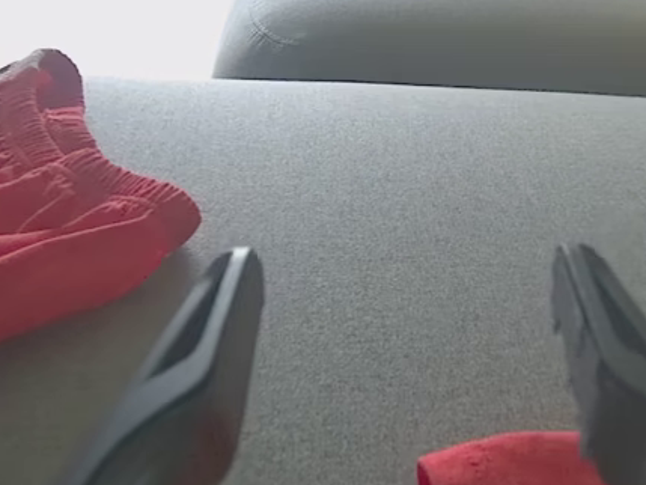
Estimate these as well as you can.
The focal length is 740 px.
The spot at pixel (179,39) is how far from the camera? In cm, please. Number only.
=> 138.2
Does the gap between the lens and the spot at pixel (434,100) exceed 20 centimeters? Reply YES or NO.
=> YES
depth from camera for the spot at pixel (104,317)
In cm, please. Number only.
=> 27.0
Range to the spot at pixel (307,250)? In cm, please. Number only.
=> 30.2
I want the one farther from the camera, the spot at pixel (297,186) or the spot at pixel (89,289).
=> spot at pixel (297,186)
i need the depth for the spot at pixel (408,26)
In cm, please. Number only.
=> 61.5
